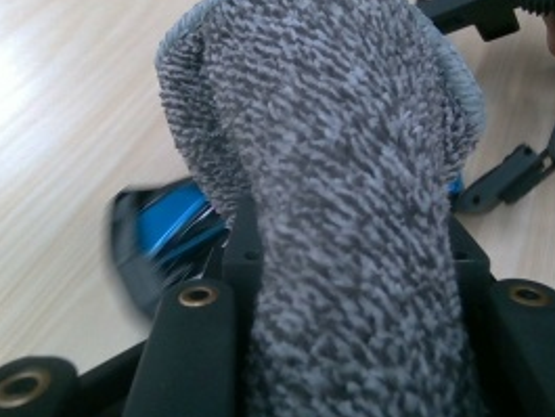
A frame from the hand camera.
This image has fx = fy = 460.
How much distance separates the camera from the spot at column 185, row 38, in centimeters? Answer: About 11.1 centimeters.
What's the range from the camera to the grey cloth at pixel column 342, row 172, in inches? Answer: Roughly 2.9 inches from the viewpoint.
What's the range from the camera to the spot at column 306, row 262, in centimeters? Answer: Its depth is about 6.9 centimeters.
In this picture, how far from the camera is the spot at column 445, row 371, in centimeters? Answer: Roughly 6.4 centimeters.
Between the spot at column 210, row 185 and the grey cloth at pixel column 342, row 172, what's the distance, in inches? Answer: About 2.6 inches, straight-line.
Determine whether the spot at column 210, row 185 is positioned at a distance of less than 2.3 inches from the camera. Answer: no
